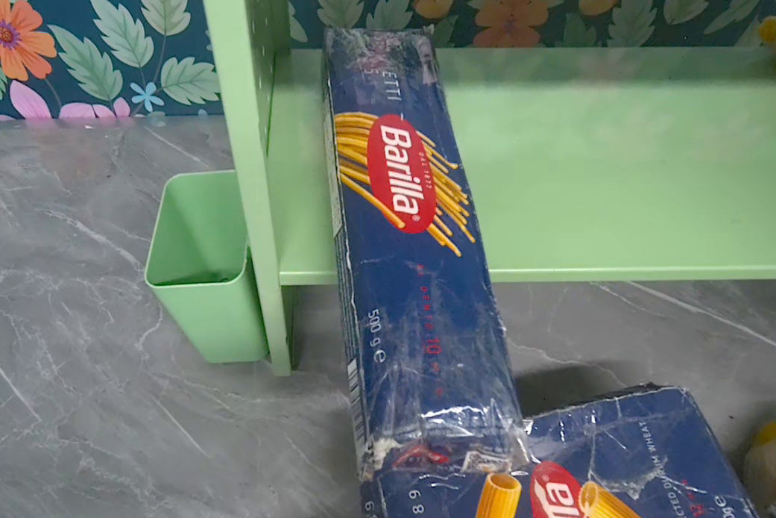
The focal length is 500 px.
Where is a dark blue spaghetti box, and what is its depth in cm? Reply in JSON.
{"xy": [427, 364], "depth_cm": 19.7}
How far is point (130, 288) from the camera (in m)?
0.42
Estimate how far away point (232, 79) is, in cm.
18.0
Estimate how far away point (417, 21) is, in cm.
49.2
